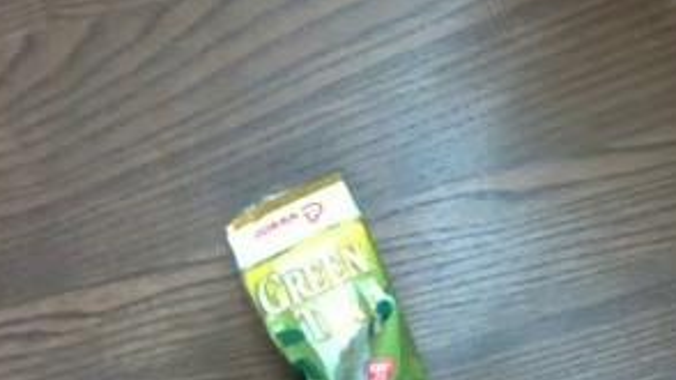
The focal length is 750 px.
[request] How far is the spot at x=235, y=180 from me, looking through this camera (mm)? A rough figure will do.
[reply] about 363 mm
[request] How far is the spot at x=320, y=155 from me, looking through this camera (mm)? A rough figure will do.
[reply] about 362 mm
[request] How far is the spot at x=146, y=210 from me, looking through this camera (mm)? A rough figure will do.
[reply] about 365 mm
[request] How far is the spot at x=396, y=164 from me, looking through this camera (mm)? A rough figure will do.
[reply] about 359 mm
[request] How far is the spot at x=187, y=312 from me, looking through this camera (mm)? A rough figure will do.
[reply] about 357 mm
[request] How far is the spot at x=500, y=178 from me, looking through this camera (mm)? A rough figure will do.
[reply] about 354 mm
[request] How far is the spot at x=146, y=210 from the spot at x=396, y=164 (mm)? A rough figure will do.
[reply] about 116 mm
[request] From the camera, how far is the spot at x=456, y=376 (mm)? A rough figure will do.
[reply] about 344 mm
